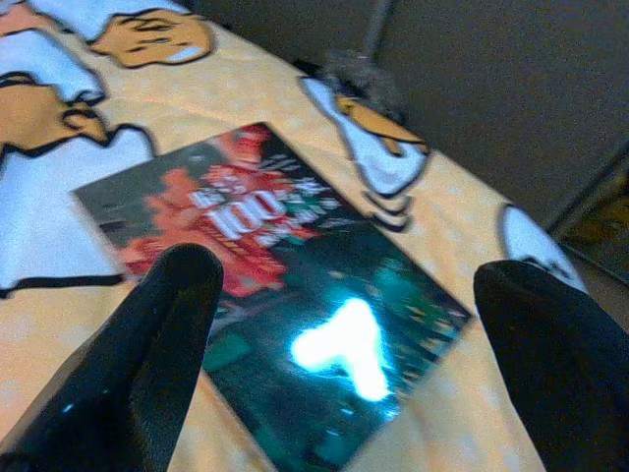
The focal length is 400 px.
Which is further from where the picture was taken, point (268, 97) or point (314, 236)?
point (268, 97)

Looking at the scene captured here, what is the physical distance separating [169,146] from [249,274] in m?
0.116

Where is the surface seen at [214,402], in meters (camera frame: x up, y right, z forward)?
(-0.072, -0.045, 0.174)

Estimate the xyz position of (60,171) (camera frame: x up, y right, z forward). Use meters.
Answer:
(0.039, -0.154, 0.237)

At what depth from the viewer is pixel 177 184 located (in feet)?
0.809

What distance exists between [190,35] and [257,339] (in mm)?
329

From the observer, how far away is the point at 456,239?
289 mm

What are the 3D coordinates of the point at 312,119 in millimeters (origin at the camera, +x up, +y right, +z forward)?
(98, -6, 336)

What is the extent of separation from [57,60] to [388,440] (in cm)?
35.6

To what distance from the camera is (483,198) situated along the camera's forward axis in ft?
1.073

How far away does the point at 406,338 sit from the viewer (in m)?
0.218

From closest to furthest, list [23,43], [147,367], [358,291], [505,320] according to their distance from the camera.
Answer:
[147,367], [505,320], [358,291], [23,43]

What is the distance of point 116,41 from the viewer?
1.164 feet

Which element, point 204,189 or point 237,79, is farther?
point 237,79

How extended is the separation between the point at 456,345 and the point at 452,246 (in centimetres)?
7.7

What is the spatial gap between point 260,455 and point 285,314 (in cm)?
6.7

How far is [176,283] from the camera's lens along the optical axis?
3.11 inches

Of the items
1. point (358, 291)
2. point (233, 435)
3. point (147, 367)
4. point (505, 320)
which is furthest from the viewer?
point (358, 291)

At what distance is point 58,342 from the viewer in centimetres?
17.5

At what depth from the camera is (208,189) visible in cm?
25.0

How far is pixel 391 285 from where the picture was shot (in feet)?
0.780

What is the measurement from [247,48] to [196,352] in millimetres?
393

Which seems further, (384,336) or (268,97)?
(268,97)
